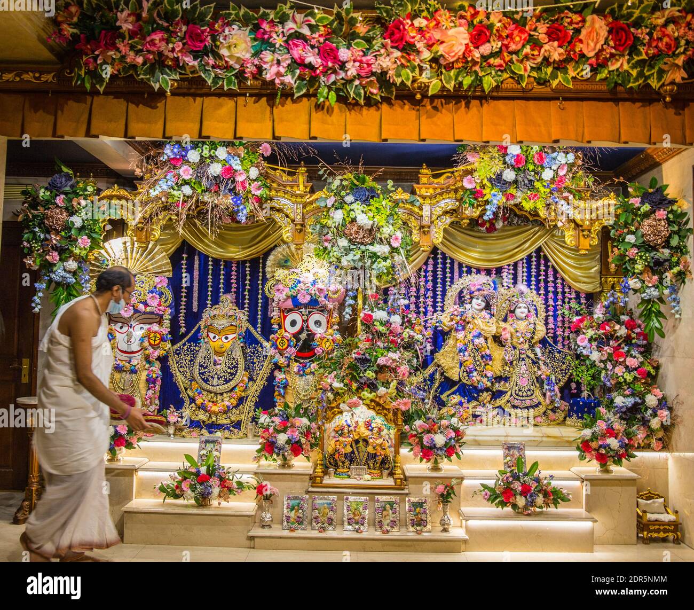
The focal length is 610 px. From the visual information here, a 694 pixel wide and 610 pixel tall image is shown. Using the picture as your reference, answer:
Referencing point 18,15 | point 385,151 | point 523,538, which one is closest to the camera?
point 18,15

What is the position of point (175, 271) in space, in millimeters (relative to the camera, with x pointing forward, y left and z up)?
(6777, 1890, 369)

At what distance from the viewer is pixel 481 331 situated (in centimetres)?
673

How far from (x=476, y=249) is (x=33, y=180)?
5214 mm

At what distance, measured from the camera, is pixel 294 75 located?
14.3ft

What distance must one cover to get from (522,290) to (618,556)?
2829 mm

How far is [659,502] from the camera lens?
575cm

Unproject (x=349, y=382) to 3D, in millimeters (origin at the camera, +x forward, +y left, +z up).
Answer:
(5809, -28, -735)

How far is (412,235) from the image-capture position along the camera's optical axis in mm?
6426

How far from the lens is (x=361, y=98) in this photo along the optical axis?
436 centimetres

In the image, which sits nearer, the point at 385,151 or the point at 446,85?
the point at 446,85

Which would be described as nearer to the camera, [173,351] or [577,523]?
[577,523]

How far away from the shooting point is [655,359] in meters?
6.22

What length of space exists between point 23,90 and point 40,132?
34cm

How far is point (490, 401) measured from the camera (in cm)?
674

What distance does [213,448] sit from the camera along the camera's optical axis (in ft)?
18.8

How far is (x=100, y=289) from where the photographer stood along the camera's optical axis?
148 inches

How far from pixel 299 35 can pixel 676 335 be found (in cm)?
443

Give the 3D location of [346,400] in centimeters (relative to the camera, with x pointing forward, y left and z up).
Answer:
(577, 0, -90)

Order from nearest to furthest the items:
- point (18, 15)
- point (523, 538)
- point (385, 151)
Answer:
point (18, 15), point (523, 538), point (385, 151)

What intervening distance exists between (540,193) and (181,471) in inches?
172

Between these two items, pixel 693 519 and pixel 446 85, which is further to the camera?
pixel 693 519

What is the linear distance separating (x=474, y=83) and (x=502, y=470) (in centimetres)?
334
